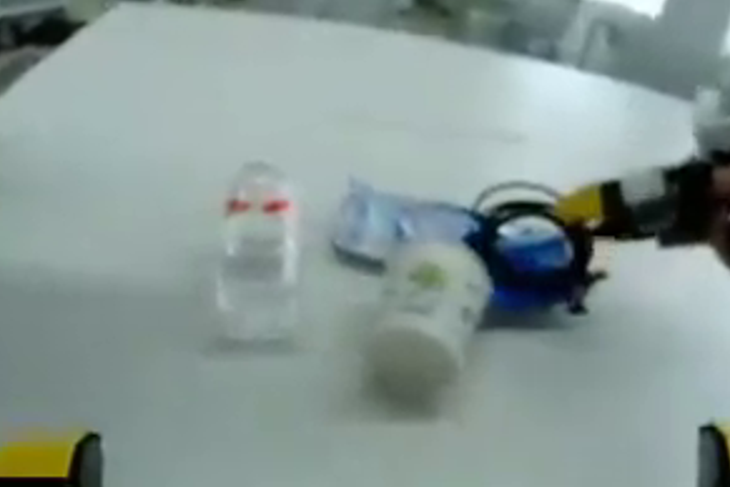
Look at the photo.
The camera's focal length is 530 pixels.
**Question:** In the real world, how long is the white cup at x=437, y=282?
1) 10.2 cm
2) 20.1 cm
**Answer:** 1

